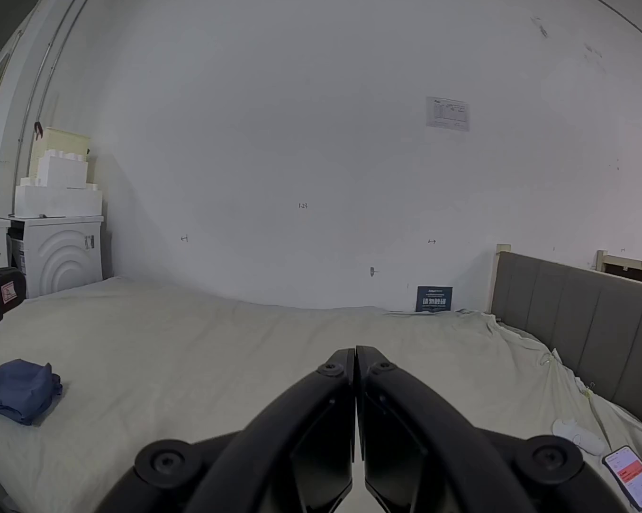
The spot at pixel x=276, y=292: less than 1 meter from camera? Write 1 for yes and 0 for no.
0
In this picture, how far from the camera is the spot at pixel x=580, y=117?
I'd estimate 0.917 meters.
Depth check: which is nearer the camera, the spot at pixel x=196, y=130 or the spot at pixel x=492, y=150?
The spot at pixel x=492, y=150 is nearer.
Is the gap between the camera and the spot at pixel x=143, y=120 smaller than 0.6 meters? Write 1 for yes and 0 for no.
0
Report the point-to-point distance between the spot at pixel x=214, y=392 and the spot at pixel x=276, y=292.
I'd say 0.756 meters.
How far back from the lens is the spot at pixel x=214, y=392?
Estimated at 0.551 meters.
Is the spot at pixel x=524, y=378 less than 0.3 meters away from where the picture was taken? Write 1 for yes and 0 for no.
0
